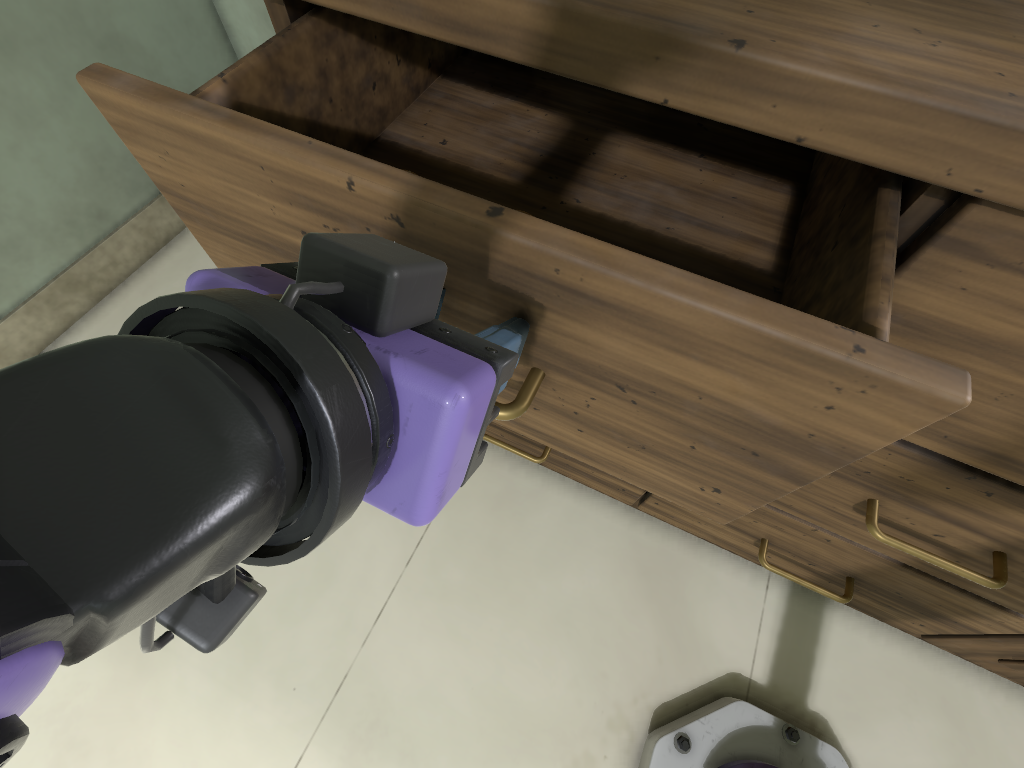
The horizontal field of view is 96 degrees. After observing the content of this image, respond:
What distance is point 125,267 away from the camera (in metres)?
1.104

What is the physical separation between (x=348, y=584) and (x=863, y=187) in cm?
86.9

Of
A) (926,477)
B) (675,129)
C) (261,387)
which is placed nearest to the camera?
(261,387)

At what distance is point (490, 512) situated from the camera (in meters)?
0.878

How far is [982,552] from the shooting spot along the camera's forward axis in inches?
18.52

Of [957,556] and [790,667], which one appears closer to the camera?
[957,556]

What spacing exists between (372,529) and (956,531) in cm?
81.4

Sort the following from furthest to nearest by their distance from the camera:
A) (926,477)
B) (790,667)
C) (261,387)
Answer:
1. (790,667)
2. (926,477)
3. (261,387)

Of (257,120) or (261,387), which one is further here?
(257,120)

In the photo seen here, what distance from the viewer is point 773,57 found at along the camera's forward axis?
0.687 feet

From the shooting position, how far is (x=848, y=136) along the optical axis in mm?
220

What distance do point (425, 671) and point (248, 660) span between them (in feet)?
0.945

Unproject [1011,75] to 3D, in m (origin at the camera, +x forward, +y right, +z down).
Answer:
(0.206, 0.223, -0.138)

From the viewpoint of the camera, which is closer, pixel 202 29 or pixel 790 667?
pixel 790 667

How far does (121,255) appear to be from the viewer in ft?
3.561

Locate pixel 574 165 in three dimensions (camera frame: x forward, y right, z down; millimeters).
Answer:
(458, 62, -216)

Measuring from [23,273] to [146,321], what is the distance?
48.70 inches

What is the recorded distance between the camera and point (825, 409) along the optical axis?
203mm

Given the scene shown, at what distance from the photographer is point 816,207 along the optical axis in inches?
15.51

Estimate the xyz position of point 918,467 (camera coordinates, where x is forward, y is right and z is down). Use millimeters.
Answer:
(411, 361, 74)

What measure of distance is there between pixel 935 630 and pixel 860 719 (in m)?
0.201

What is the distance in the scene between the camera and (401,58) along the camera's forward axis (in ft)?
1.496

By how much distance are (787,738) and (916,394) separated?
0.771 meters
